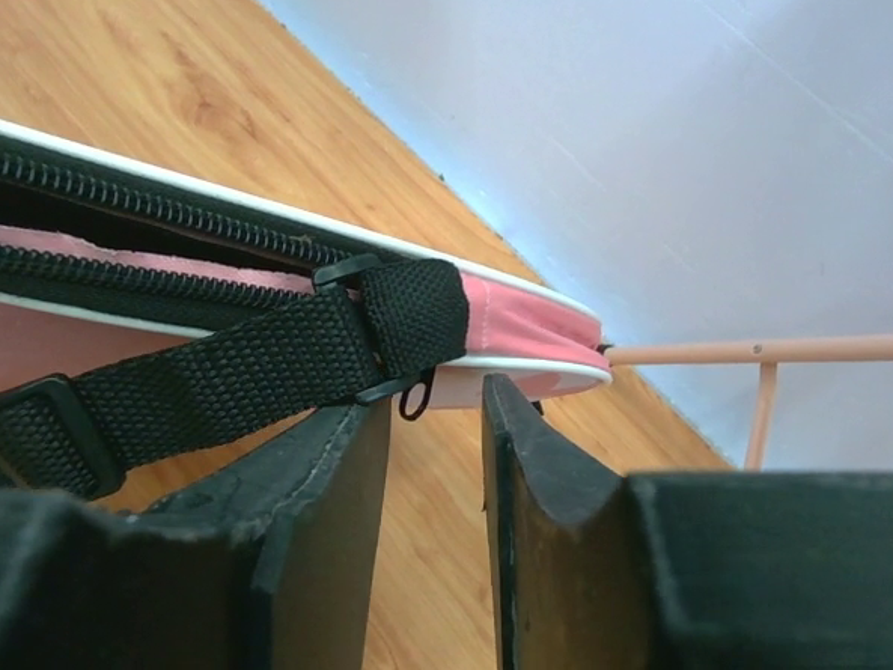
Q: How far across, left or right, is the strap at <60, 432> from the jaws?
[a] 6.5cm to the left
[b] 6.5cm to the right
A: a
Q: Distance between end-effector fingertips and the long pink fabric racket bag at <97, 312>?
[a] 3.4cm
[b] 7.1cm
A: b
